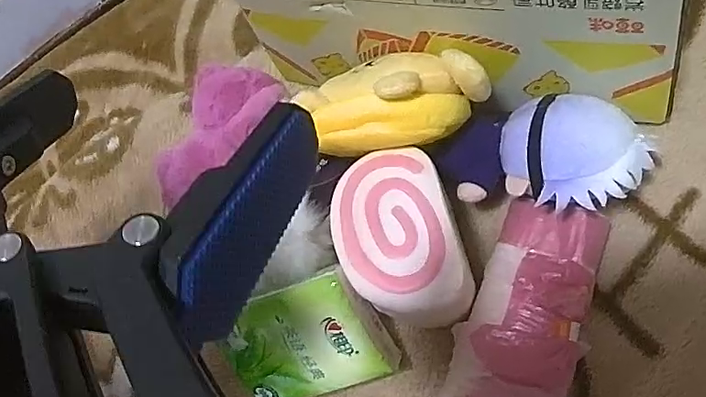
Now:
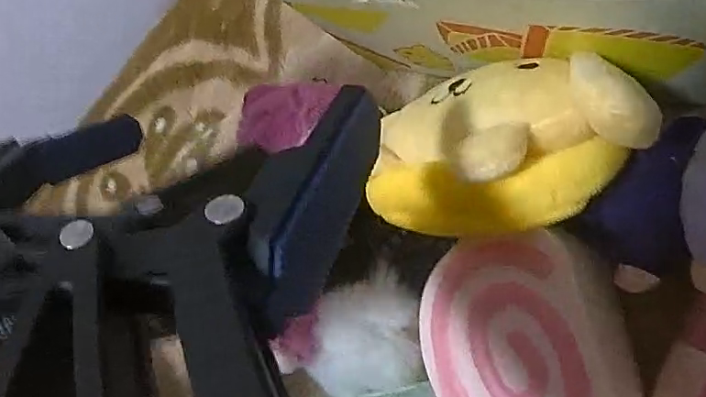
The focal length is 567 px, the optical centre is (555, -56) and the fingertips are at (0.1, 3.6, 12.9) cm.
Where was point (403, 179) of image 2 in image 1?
[332, 109]
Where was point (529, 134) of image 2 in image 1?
[418, 77]
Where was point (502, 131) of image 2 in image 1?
[401, 75]
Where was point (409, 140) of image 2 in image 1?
[336, 90]
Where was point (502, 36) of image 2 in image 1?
[399, 41]
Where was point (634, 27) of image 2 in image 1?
[480, 35]
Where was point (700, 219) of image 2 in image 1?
[511, 149]
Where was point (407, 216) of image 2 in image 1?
[331, 137]
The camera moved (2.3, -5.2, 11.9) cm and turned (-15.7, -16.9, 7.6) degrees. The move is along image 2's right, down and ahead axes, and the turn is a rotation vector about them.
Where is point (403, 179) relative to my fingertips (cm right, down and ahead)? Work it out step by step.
Match in image 1: (332, 109)
Lens distortion: significant, but it mostly cancels in the depth
Without the rotation = (332, 109) rotated by (15.7, 16.9, -7.6) degrees = (527, -42)
Disparity in y = -42 - 179 = -221 px
Pixels from centre = -42 - (-56) = 14 px
Depth = (focal length * move down - pixels from centre * move ahead) / disparity = (567 * (-5.2) - 14 * 11.9) / (-221) = (-2948.4 - 166.6) / (-221) = -3115 / (-221) = 14.1 cm
Right of the camera ≈ -4.1 cm
Down from the camera ≈ 6.4 cm
Offset = (right, down, depth) - fingertips = (-4.1, 6.4, 14.1) - (0.1, 3.6, 12.9) = (-4.2, 2.8, 1.2) cm
Would closing now pinch that exact spot? no
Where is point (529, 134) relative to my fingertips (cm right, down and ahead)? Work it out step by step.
Match in image 1: (418, 77)
Lens distortion: small
Without the rotation = (418, 77) rotated by (15.7, 16.9, -7.6) degrees = (597, -77)
Disparity in y = -77 - 134 = -211 px
Pixels from centre = -77 - (-56) = -21 px
Depth = (focal length * move down - pixels from centre * move ahead) / disparity = (567 * (-5.2) - (-21) * 11.9) / (-211) = (-2948.4 - (-249.9)) / (-211) = -2698.5 / (-211) = 12.8 cm
Right of the camera ≈ -0.6 cm
Down from the camera ≈ 4.5 cm
Offset = (right, down, depth) - fingertips = (-0.6, 4.5, 12.8) - (0.1, 3.6, 12.9) = (-0.7, 0.9, -0.1) cm
Would closing now pinch that exact spot? yes
